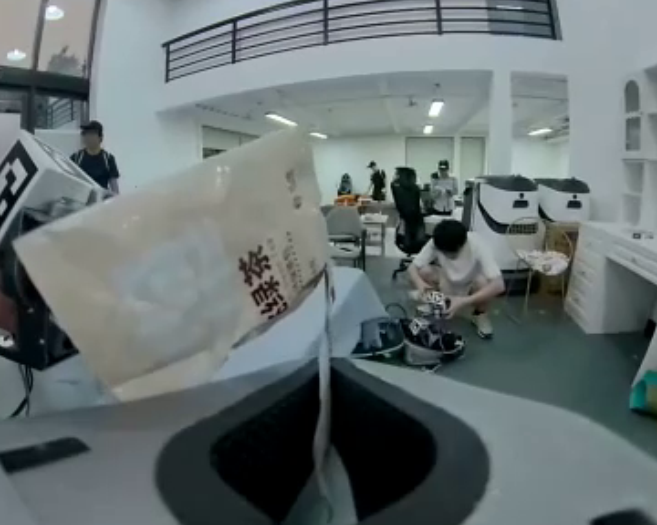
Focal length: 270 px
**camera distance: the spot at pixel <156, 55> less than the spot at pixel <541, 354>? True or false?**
False

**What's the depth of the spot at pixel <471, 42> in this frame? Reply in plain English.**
It's about 2.38 m away.

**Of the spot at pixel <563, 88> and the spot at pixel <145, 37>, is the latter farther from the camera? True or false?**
True

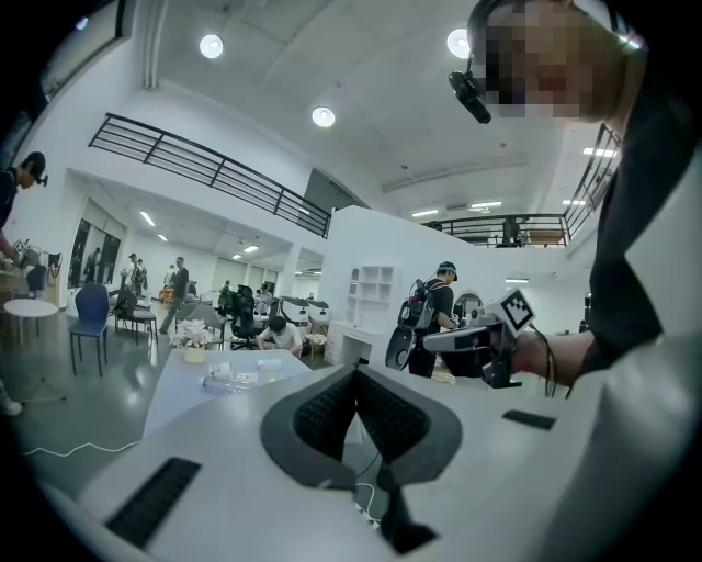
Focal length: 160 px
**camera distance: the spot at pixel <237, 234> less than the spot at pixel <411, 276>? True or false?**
False

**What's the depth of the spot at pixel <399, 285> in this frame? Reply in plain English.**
It's about 2.79 m away.

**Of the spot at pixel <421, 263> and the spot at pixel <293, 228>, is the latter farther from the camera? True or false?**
True

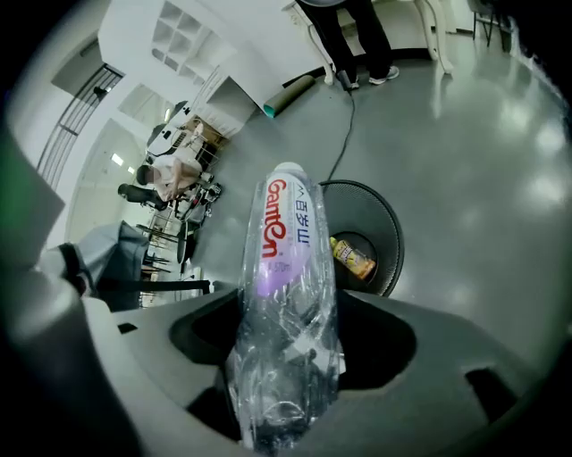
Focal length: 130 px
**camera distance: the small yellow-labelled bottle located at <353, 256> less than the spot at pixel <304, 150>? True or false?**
True

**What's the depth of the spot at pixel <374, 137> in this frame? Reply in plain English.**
It's about 0.48 m away.

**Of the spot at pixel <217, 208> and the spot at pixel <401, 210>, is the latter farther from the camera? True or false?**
False

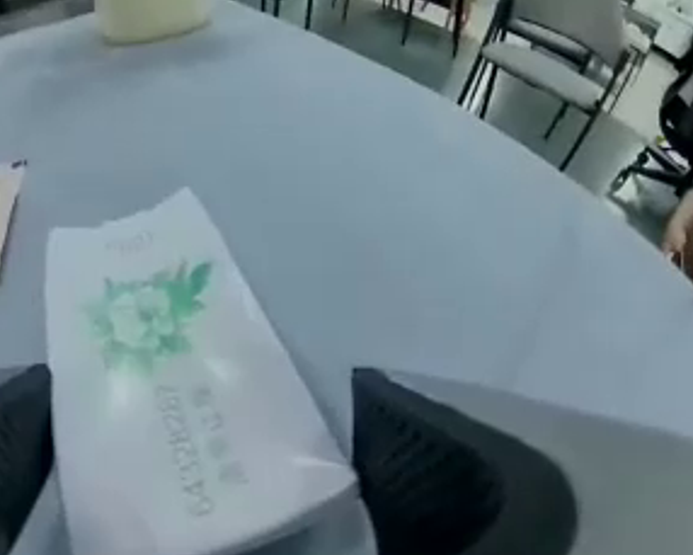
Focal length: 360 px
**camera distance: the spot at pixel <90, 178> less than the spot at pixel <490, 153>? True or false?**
True

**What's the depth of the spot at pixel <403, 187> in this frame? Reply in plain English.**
It's about 0.21 m away.

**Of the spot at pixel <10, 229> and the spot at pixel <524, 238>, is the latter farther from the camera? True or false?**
True

